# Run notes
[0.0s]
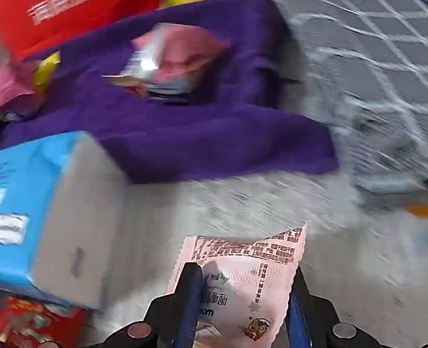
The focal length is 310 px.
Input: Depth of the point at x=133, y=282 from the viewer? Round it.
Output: 6 in
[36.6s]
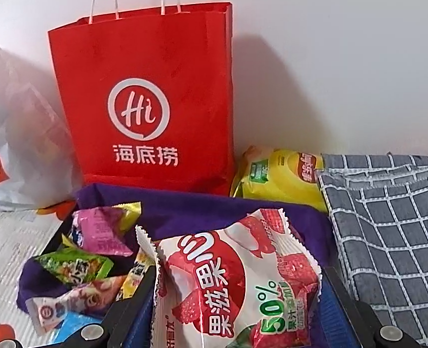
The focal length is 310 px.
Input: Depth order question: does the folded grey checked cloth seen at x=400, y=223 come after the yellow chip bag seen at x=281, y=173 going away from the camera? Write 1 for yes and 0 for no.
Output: 0
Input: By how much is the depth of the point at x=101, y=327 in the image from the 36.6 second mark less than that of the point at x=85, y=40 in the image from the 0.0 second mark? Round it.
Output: 10 in
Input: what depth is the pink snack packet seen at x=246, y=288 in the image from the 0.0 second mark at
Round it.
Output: 4 in
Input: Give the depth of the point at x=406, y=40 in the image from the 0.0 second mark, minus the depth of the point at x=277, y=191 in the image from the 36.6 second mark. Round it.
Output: -9 in
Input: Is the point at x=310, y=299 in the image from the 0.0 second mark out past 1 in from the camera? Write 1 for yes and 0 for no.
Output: 1
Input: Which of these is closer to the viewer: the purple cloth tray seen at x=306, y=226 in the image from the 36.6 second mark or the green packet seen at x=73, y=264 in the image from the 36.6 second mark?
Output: the green packet
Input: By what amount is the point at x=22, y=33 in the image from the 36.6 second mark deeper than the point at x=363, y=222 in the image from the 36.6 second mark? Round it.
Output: 4 in
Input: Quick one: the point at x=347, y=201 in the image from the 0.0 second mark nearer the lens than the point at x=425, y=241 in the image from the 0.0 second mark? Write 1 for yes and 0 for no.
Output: 0
